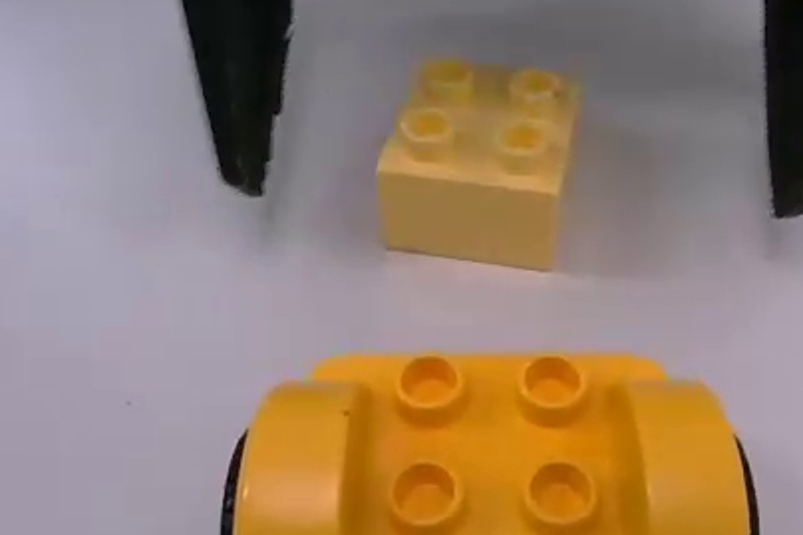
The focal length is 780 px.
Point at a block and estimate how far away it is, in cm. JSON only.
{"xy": [476, 179], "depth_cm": 13.3}
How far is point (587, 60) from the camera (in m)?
0.189
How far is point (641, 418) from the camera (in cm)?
9.0
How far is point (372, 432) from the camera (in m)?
0.098
